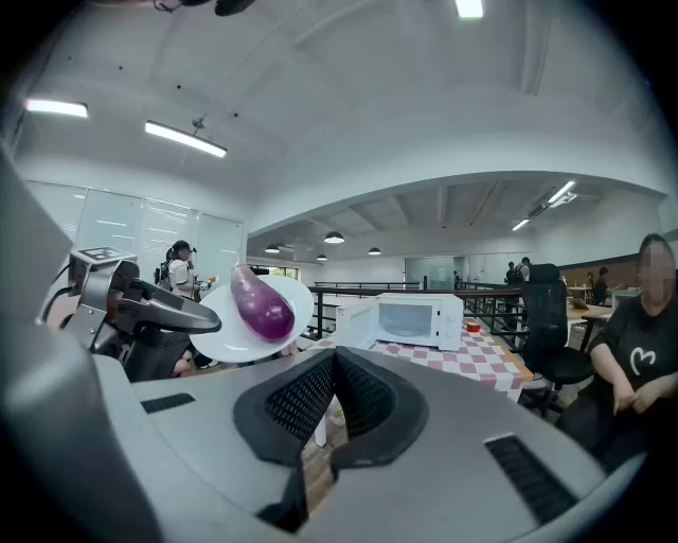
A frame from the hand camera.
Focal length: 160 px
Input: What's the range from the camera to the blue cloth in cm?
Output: Not found.
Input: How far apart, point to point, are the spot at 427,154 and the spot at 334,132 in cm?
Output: 164 centimetres.
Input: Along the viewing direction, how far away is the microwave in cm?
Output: 80 centimetres.
